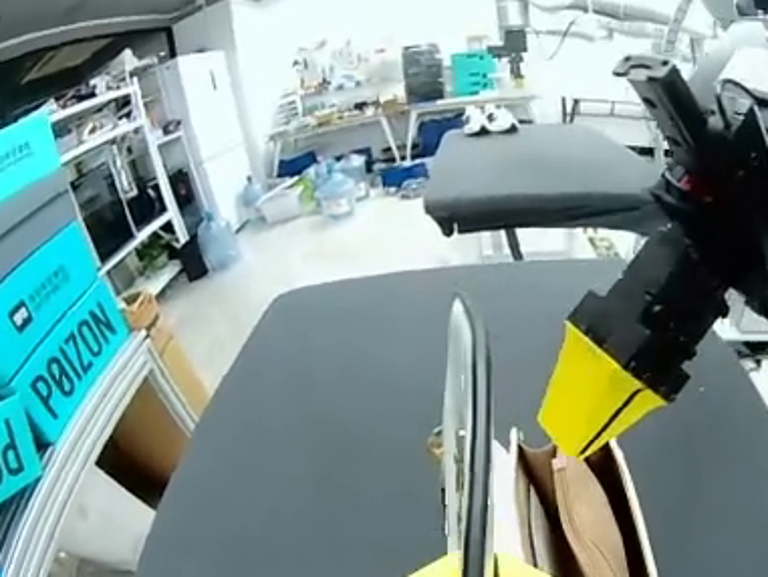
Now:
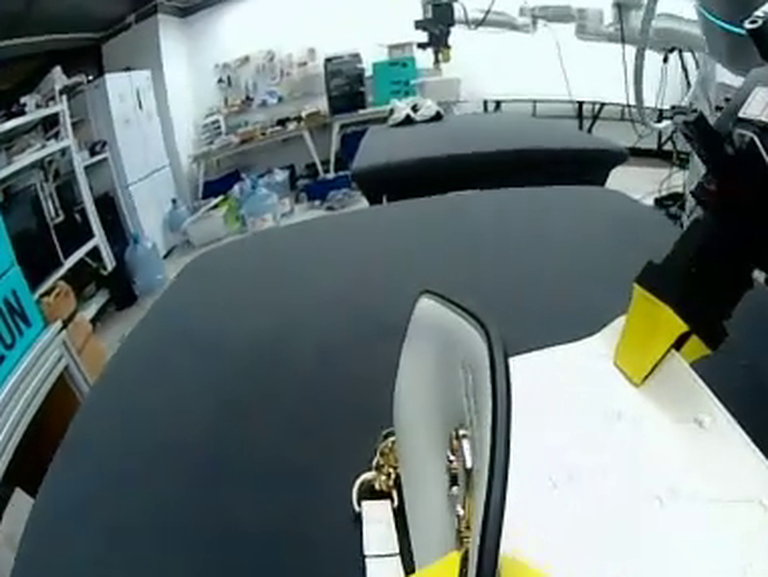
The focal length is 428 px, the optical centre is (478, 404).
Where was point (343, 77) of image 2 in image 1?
[421, 67]
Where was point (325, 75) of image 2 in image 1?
[403, 63]
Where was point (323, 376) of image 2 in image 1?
[396, 470]
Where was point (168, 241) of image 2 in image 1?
[241, 215]
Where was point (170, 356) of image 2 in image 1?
[266, 416]
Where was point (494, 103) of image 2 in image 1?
[573, 102]
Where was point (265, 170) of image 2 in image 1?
[341, 153]
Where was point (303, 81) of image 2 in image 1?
[381, 67]
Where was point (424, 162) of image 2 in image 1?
[493, 200]
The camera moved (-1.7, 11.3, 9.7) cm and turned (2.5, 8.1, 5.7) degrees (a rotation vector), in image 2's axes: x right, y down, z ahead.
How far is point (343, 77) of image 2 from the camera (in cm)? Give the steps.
Match in image 1: (421, 67)
Lens distortion: too large to triangulate
Depth by eye ≈ 311.0 cm
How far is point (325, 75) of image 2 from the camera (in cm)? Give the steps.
Match in image 1: (403, 63)
Lens distortion: too large to triangulate
Depth by eye ≈ 305.0 cm
